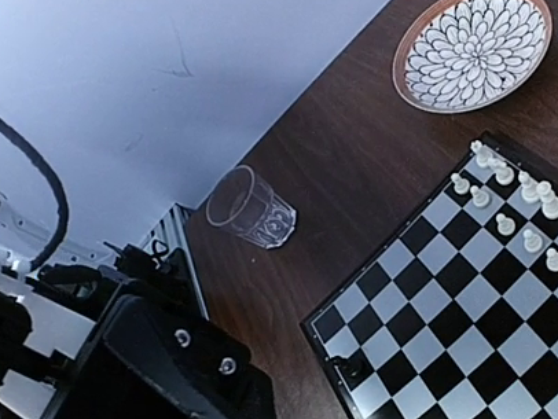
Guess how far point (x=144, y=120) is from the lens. 29.1 inches.
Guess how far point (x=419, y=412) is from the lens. 13.8 inches.
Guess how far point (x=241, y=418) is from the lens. 4.5 inches.
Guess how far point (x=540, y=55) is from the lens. 15.9 inches.
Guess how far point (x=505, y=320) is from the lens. 13.4 inches.
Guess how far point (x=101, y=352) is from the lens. 6.0 inches.
